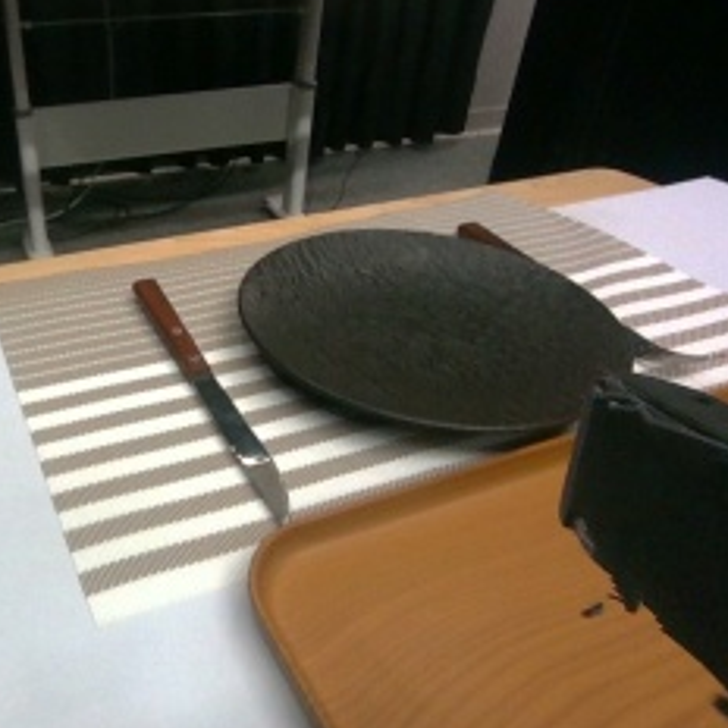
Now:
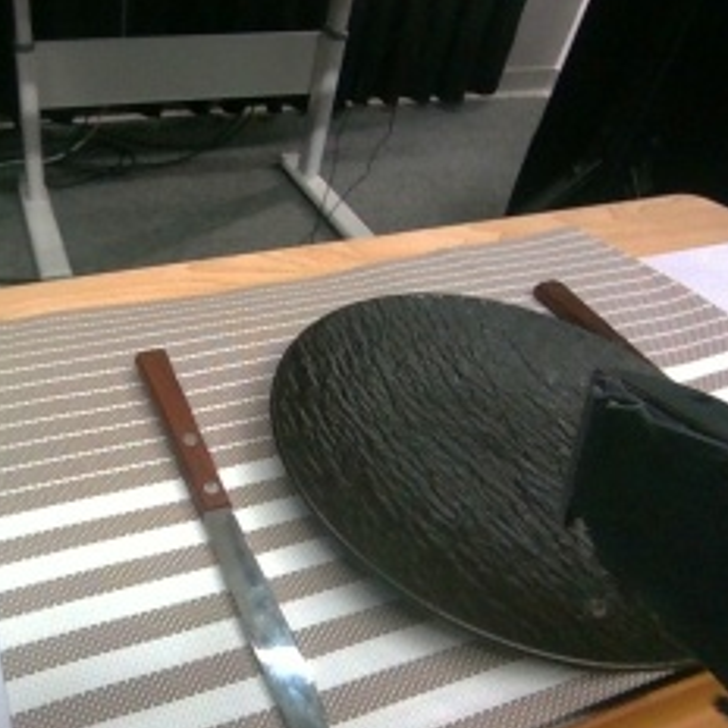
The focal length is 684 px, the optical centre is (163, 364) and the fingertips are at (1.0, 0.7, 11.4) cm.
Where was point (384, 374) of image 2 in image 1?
[328, 283]
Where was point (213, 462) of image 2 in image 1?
[197, 344]
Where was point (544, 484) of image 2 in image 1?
[454, 345]
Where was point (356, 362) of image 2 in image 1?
[305, 275]
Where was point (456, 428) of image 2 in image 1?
[385, 315]
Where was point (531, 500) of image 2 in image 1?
[444, 355]
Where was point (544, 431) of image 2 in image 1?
[455, 313]
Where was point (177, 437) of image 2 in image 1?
[167, 330]
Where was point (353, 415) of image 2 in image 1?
[304, 308]
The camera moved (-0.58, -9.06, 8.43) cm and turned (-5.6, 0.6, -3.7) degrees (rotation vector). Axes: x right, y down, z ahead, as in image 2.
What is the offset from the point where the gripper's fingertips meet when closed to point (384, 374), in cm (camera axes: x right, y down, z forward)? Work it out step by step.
In image 1: (328, 283)
Lens distortion: small
With the camera's turn undone = (328, 283) rotated by (5.6, -0.6, 3.7) degrees = (330, 225)
Shift in y = 225 - 374 = -149 px
Pixels from centre = 225 - 364 = -139 px
Depth = (focal length * move down - pixels from centre * move ahead) / shift = (684 * (-9.06) - (-139) * 8.43) / (-149) = (-6197.04 - (-1171.77)) / (-149) = -5025.27 / (-149) = 33.7 cm
Right of the camera = (x - centre x) * depth / focal length = (384 - 163) * 33.7 / 684 = 10.9 cm
Down from the camera = (y - centre y) * depth / focal length = (374 - 364) * 33.7 / 684 = 0.5 cm
From the fingertips = (right, down, depth) - fingertips = (10.9, 0.5, 33.7) - (1.0, 0.7, 11.4) = (9.9, -0.2, 22.3) cm
Is that point where the fingertips would close? no
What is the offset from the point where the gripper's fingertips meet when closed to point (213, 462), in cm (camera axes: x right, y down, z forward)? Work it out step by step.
In image 1: (197, 344)
Lens distortion: small
With the camera's turn undone = (197, 344) rotated by (5.6, -0.6, 3.7) degrees = (193, 279)
Shift in y = 279 - 462 = -183 px
Pixels from centre = 279 - 364 = -85 px
Depth = (focal length * move down - pixels from centre * move ahead) / shift = (684 * (-9.06) - (-85) * 8.43) / (-183) = (-6197.04 - (-716.55)) / (-183) = -5480.49 / (-183) = 29.9 cm
Right of the camera = (x - centre x) * depth / focal length = (213 - 163) * 29.9 / 684 = 2.2 cm
Down from the camera = (y - centre y) * depth / focal length = (462 - 364) * 29.9 / 684 = 4.3 cm
From the fingertips = (right, down, depth) - fingertips = (2.2, 4.3, 29.9) - (1.0, 0.7, 11.4) = (1.2, 3.6, 18.5) cm
Is that point where the fingertips would close? no
